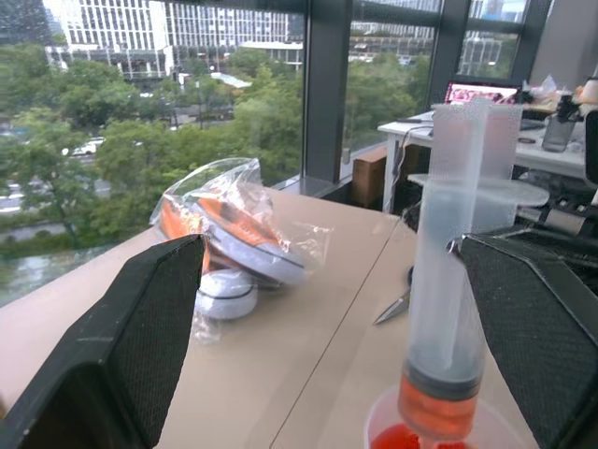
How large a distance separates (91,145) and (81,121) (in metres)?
0.066

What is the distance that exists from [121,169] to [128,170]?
2.3 centimetres

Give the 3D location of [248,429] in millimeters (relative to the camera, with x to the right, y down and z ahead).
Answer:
(-46, 179, 321)

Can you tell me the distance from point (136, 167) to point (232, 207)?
77.9 centimetres

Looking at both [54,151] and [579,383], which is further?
[54,151]

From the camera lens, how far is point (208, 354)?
1.292 ft

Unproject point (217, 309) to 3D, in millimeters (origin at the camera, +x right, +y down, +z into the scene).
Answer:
(-93, 94, 415)

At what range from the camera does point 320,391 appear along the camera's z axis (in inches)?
14.27

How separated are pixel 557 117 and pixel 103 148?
1518 mm

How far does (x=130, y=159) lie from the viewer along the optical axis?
108.5cm

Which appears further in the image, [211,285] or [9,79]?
[9,79]

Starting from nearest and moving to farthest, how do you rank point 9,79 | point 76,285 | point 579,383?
point 579,383 → point 76,285 → point 9,79

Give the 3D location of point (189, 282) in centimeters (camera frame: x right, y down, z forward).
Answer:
(-2.7, 1.4, 8.9)

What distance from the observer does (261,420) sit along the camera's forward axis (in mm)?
330

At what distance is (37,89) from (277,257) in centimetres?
82.4

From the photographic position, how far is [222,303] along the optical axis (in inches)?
16.41

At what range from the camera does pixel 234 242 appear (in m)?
0.437

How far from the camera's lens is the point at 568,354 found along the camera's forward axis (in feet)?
0.205

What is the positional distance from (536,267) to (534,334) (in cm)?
1.3

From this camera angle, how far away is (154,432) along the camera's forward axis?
0.068m

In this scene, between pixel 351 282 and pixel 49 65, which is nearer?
pixel 351 282

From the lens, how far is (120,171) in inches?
42.04

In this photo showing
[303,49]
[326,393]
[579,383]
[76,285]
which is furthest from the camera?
[303,49]
